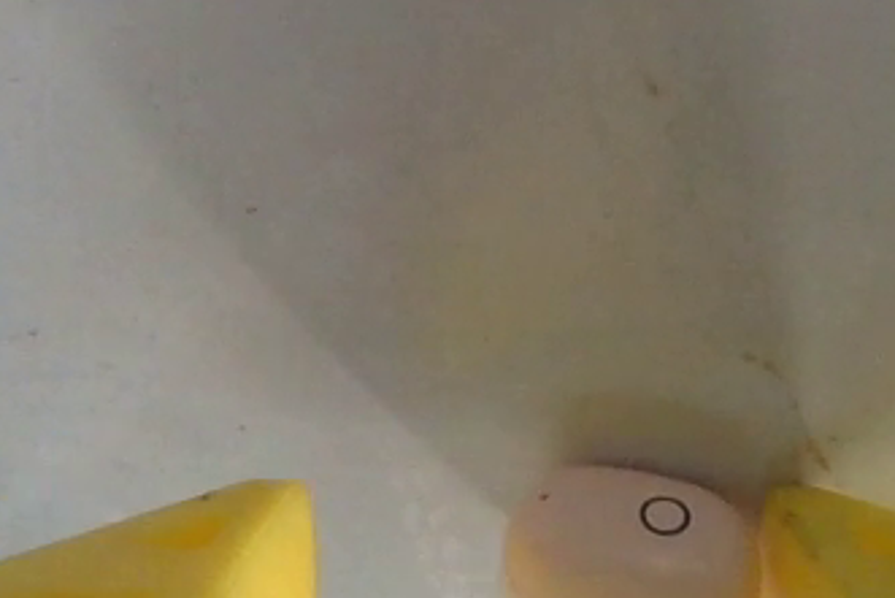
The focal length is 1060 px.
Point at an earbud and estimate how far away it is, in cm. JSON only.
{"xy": [631, 575], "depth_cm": 8.4}
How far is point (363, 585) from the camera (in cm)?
11.5
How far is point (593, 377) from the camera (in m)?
0.087
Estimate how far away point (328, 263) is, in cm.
9.0
